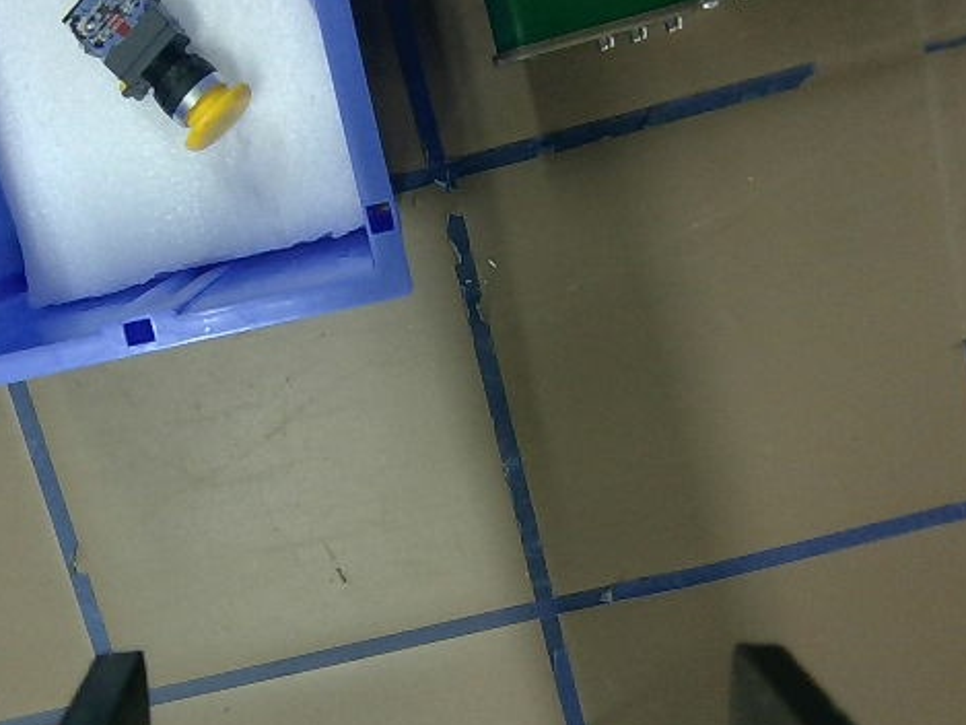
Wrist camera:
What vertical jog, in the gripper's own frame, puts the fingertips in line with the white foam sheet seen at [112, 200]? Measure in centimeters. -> up: 8.5
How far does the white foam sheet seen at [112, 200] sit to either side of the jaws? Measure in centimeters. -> left: 13.0
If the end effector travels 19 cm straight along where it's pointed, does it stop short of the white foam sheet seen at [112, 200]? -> Yes.
